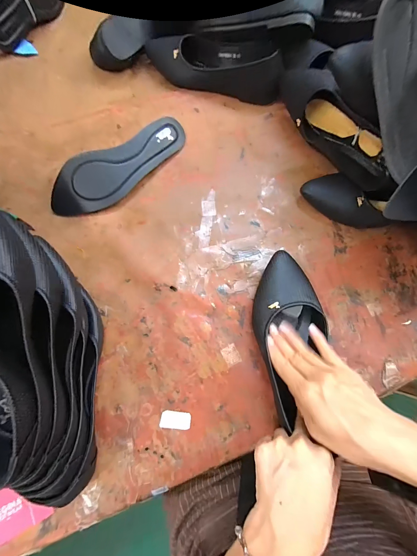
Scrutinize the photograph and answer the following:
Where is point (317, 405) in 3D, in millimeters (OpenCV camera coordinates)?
(110, 129, 251)

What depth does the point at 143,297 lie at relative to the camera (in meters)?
0.37

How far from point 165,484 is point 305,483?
180mm

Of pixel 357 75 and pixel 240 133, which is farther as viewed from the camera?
pixel 240 133

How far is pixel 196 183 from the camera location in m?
0.42

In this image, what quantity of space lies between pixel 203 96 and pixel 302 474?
0.58m

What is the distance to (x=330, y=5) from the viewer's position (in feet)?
1.42

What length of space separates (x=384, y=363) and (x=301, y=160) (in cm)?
35.0

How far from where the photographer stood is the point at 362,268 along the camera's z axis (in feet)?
1.27

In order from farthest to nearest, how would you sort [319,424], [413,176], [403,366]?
[403,366]
[413,176]
[319,424]

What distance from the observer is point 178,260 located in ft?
1.26

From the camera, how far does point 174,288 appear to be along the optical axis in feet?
1.23

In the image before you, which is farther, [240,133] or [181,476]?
[240,133]

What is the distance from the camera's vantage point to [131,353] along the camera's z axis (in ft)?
1.16

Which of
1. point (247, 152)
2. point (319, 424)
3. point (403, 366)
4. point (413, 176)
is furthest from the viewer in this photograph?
point (247, 152)

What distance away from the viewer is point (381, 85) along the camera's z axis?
278 mm

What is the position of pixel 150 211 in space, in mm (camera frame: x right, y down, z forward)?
(-95, -110, 409)

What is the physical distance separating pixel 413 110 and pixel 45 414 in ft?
1.67

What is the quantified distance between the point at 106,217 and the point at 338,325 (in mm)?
398

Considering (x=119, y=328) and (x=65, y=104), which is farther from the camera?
(x=65, y=104)

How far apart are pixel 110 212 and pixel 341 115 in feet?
1.31

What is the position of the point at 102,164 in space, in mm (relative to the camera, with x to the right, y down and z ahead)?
(-165, -177, 388)

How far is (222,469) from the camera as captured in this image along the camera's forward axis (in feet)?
1.22
